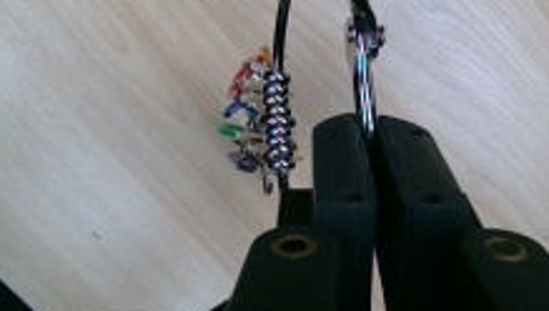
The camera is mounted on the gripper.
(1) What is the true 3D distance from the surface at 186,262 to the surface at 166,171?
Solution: I get 5.4 cm.
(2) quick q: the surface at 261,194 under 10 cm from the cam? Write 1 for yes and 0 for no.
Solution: 0
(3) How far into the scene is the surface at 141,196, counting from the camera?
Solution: Somewhere near 31.7 cm.
